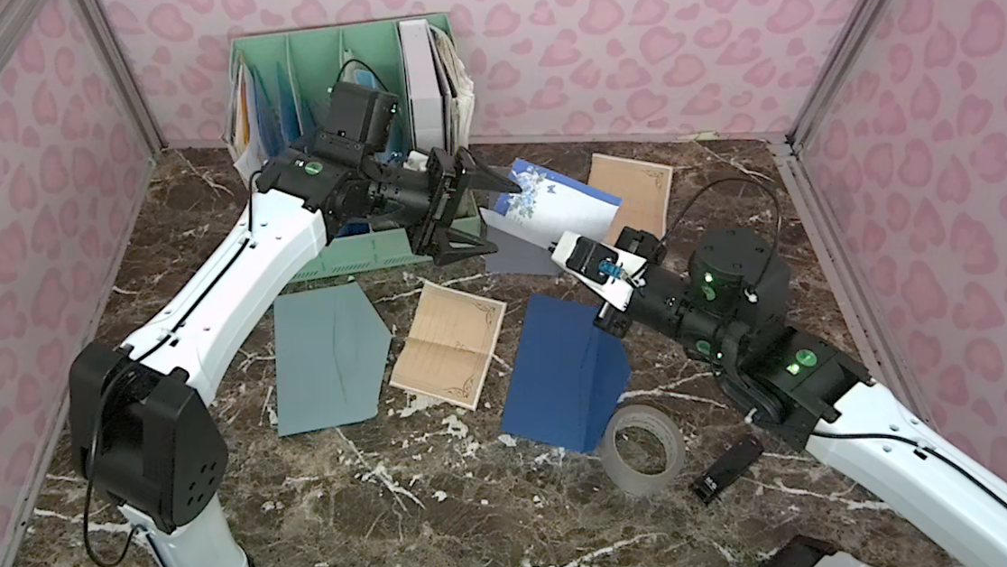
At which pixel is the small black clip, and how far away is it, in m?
(727, 472), 0.830 m
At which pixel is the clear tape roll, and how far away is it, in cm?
(641, 450), 87.9 cm
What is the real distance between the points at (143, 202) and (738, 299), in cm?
98.3
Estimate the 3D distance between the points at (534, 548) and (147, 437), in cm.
51.5
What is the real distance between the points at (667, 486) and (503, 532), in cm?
21.3
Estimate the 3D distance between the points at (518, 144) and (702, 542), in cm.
69.1
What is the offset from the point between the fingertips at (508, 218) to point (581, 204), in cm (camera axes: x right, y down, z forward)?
8.1, -1.6, 0.3
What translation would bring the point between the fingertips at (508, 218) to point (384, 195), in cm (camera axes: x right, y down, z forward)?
-13.0, -2.5, -6.0
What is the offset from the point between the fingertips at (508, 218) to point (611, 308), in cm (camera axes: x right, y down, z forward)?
8.4, 7.9, -11.6
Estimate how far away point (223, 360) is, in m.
0.50
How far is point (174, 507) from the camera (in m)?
0.46
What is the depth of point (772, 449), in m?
0.88
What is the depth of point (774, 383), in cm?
52.8
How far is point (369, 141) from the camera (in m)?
0.65
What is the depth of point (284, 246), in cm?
54.1
